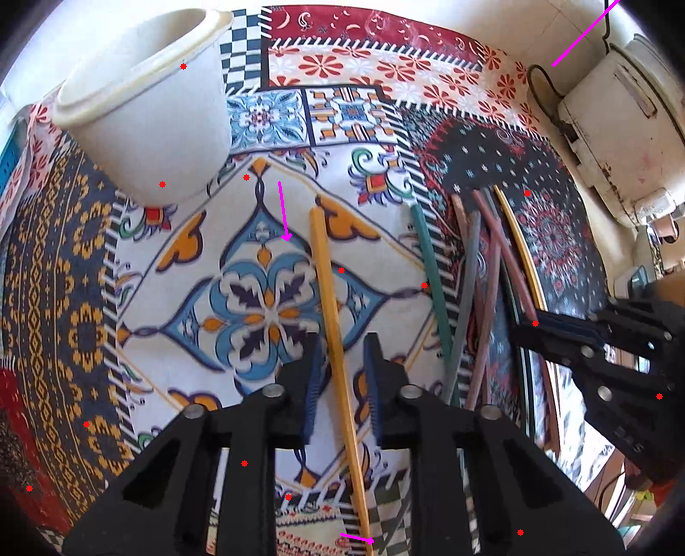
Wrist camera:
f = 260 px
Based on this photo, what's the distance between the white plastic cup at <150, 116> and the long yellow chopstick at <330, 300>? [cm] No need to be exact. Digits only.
12
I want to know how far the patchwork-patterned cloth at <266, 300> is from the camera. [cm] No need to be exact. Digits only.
13
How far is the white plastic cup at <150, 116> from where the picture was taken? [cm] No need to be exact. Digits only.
7
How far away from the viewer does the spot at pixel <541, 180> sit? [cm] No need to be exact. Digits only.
20
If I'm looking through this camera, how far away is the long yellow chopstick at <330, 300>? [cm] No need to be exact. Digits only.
13
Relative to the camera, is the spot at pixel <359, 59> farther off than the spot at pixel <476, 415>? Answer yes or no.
Yes.
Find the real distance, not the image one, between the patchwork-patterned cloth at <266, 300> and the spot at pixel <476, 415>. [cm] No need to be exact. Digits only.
11
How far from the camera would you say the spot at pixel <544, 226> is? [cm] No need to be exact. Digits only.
19
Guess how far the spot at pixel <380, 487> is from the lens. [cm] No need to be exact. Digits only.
11
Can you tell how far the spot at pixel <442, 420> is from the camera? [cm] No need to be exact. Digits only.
6
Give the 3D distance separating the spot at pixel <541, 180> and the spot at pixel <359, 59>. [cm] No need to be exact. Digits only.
22
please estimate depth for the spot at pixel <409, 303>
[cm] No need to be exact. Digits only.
14
